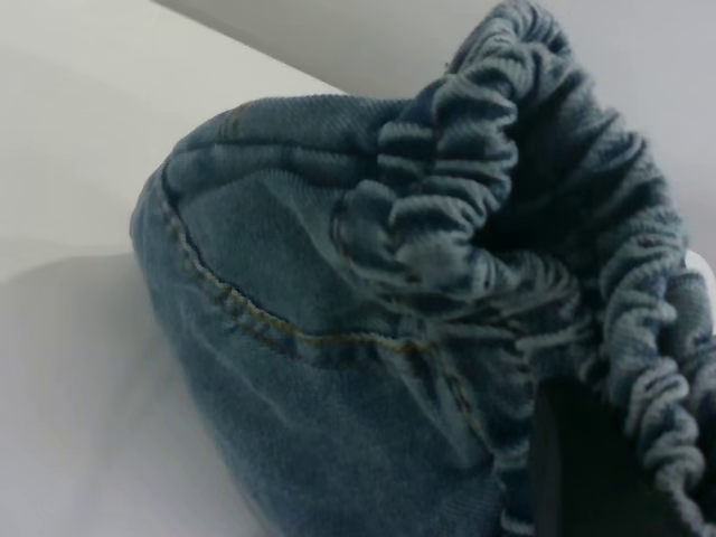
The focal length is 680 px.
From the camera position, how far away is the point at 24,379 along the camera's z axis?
0.30 m

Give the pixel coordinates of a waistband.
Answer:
(503, 224)

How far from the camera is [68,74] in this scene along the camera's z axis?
37.5cm

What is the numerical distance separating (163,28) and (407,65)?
230 millimetres

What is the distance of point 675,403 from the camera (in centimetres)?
10.3

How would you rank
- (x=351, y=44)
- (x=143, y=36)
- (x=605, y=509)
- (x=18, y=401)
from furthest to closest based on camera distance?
(x=351, y=44), (x=143, y=36), (x=18, y=401), (x=605, y=509)

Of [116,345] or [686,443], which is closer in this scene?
[686,443]

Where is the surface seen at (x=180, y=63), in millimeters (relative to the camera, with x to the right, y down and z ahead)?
(-115, -134, 431)

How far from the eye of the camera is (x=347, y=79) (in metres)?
0.60

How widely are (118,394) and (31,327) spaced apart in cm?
4.9

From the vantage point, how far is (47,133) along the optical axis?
35.5 cm

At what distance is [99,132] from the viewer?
37.4cm

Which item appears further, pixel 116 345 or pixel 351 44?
pixel 351 44

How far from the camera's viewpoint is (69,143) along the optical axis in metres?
0.36

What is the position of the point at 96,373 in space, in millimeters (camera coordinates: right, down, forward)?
(-125, 45, 322)

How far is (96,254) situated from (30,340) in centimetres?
5.5

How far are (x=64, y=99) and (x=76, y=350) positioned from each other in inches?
5.49

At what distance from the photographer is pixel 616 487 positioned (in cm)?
9.1
